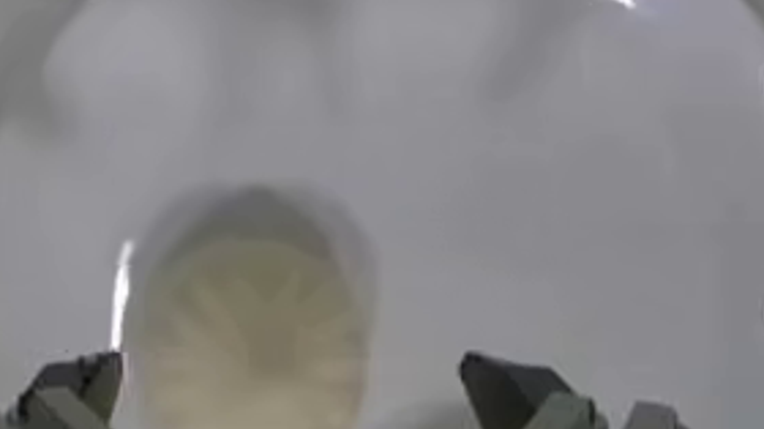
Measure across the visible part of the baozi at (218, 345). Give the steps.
True size ≈ 8.2 cm
Edges: (132, 345), (366, 345)
Size in pixels = 366 − 132 = 234 px
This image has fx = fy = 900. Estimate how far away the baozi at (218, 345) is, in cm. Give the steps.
Distance from the camera = focal length × true size / size in pixels = 900 × 8.2 / 234 = 31.5 cm
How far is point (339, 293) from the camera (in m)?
0.315
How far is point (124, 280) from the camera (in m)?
0.304
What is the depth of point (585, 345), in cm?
33.0
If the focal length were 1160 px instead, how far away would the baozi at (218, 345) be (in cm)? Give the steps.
Distance from the camera = focal length × true size / size in pixels = 1160 × 8.2 / 234 = 40.6 cm
